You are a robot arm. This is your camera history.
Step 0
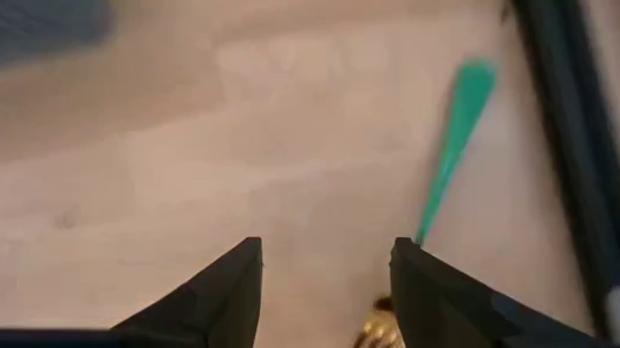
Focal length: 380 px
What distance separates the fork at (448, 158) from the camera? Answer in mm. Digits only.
196
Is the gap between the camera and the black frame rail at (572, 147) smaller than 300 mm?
yes
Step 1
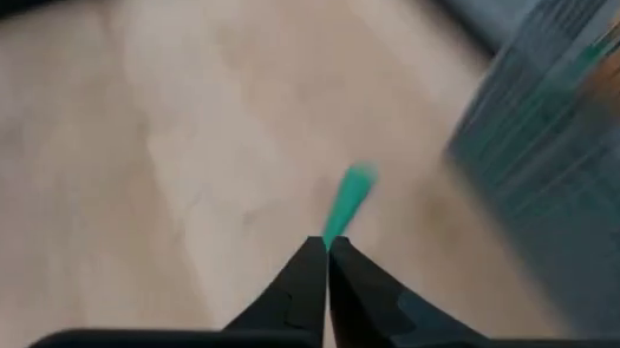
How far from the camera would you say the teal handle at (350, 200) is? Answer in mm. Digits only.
301
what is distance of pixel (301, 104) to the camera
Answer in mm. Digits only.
348
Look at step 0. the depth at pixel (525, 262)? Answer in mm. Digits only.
194
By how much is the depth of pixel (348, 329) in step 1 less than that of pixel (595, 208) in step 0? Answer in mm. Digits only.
100
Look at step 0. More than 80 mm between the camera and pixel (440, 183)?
yes
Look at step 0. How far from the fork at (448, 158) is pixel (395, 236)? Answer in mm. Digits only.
48
